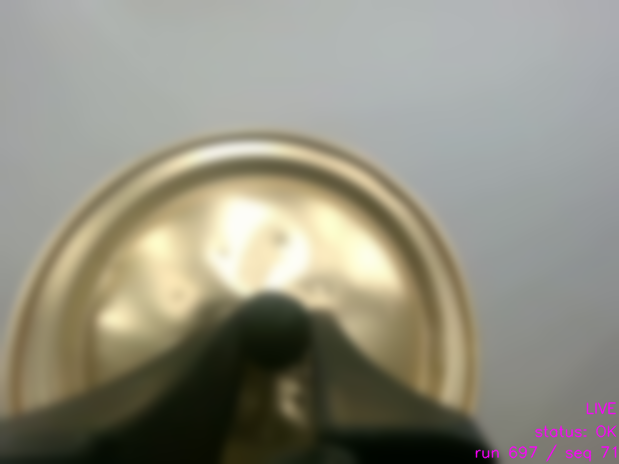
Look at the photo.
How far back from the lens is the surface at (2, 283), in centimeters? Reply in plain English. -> The range from the camera to the surface at (2, 283) is 34.3 cm.
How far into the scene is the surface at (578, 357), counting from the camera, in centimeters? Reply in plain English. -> The estimated depth of the surface at (578, 357) from the camera is 40.3 cm.
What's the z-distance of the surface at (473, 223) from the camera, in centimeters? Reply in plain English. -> In camera coordinates, the surface at (473, 223) has a depth of 37.6 cm.
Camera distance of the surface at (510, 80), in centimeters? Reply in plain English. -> From where the picture was taken, the surface at (510, 80) is about 37.8 cm away.
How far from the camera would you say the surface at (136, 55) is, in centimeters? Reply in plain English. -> Measured from the camera, the surface at (136, 55) is 34.8 cm away.
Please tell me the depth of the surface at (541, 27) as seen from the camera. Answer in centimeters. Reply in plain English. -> The surface at (541, 27) has a depth from the camera of 37.9 cm.
